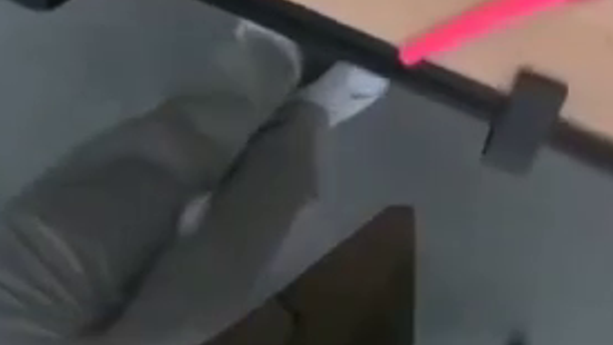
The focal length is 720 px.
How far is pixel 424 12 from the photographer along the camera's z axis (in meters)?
0.34

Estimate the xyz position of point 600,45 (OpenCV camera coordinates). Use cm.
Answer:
(13.6, -5.9, 31.4)

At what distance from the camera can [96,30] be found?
0.44m

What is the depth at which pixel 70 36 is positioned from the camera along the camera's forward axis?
0.46 metres

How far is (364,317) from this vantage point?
2.77 inches

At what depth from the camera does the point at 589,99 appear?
1.096 ft

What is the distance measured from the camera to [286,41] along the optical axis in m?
0.38

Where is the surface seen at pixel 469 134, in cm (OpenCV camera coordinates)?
(8.9, -2.1, 38.8)

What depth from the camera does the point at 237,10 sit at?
14.94 inches

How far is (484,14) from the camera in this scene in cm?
32.5

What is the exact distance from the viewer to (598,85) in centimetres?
32.8
